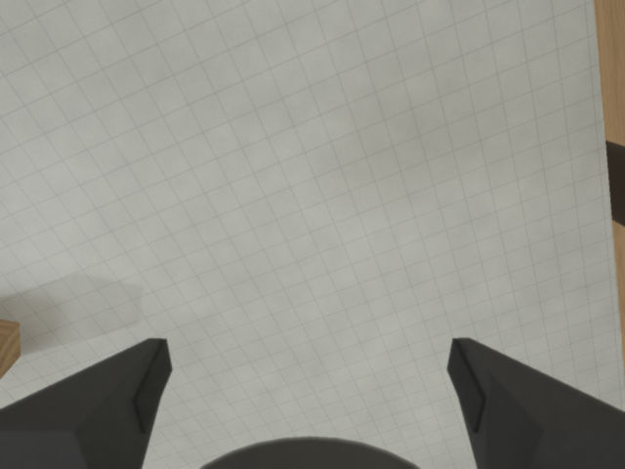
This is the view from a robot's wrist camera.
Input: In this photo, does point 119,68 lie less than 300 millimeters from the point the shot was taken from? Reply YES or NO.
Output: YES
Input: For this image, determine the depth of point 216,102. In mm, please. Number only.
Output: 172
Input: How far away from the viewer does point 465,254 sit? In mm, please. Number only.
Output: 208
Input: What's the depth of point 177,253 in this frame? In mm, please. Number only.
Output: 202
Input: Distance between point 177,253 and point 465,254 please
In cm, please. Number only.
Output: 14.5
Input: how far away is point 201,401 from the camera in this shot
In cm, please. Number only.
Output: 24.5
